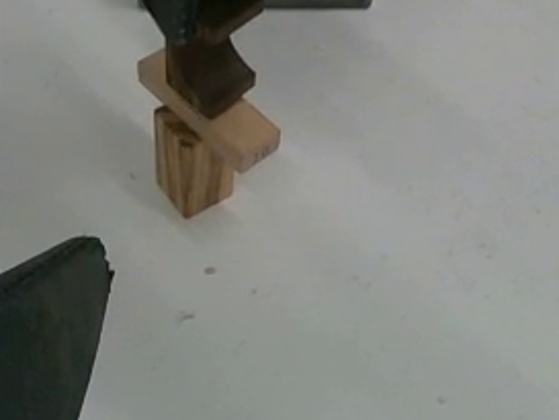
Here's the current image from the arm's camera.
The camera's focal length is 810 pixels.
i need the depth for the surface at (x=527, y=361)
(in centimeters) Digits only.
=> 39.7
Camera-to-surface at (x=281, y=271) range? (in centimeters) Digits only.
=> 41.5
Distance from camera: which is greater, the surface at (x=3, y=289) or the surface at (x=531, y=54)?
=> surface at (x=531, y=54)
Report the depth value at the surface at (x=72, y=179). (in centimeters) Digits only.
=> 43.6
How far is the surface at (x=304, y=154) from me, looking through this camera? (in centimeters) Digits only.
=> 45.9
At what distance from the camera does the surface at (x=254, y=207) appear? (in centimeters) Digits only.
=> 43.5
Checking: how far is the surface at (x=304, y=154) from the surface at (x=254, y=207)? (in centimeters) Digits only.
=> 4.7
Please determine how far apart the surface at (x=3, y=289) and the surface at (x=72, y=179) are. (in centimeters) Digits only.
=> 32.6
